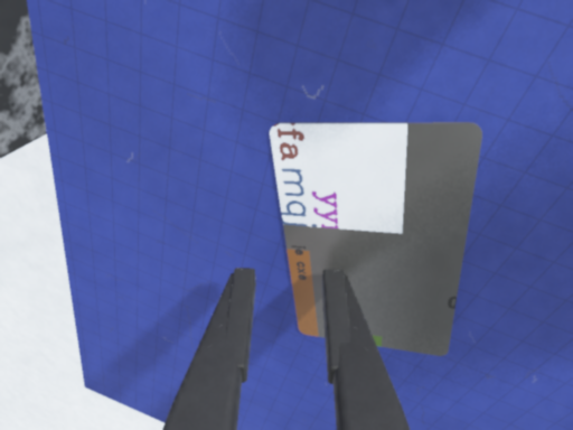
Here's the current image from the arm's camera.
<question>I'm wondering how far the surface at <181, 323> is from the card at <378, 221>.
a: 0.025m
b: 0.219m
c: 0.051m
d: 0.106m</question>
<answer>d</answer>
<question>What's the range from the camera to the surface at <282, 235>?
a: 0.281m
b: 0.592m
c: 1.247m
d: 0.133m</question>
<answer>d</answer>
<question>Find the depth of the card at <378, 221>.
a: 0.212m
b: 0.118m</question>
<answer>b</answer>
<question>Camera-to-surface at <276, 146> range?
a: 0.114m
b: 0.069m
c: 0.042m</question>
<answer>a</answer>
<question>Identify the one closer to the camera: the surface at <157, 77> or the surface at <181, 323>.
a: the surface at <181, 323>
b: the surface at <157, 77></question>
<answer>b</answer>
<question>What is the distance between the camera and the surface at <147, 84>?
a: 0.116m
b: 0.497m
c: 1.029m
d: 0.240m</question>
<answer>a</answer>
<question>Please determine how far apart the surface at <282, 235> and the surface at <157, 77> are.
a: 0.009m
b: 0.033m
c: 0.018m
d: 0.061m</question>
<answer>d</answer>
